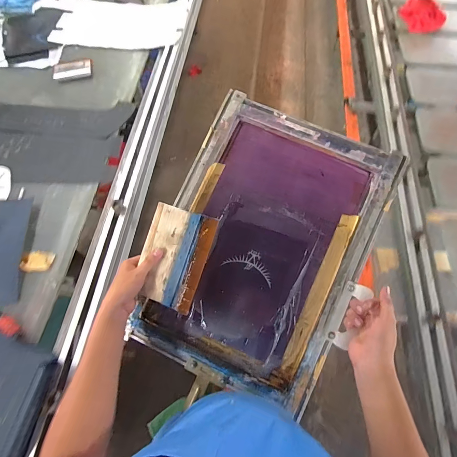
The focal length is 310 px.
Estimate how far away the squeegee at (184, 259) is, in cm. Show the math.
Edges: (191, 212), (160, 304)
True size ≈ 18.1 cm
Size in the image = √((191 - 160)² + (304 - 212)²) = 97 px
Distance from the camera = focal length × true size / size in the image = 310 × 18.1 / 97 = 57.8 cm
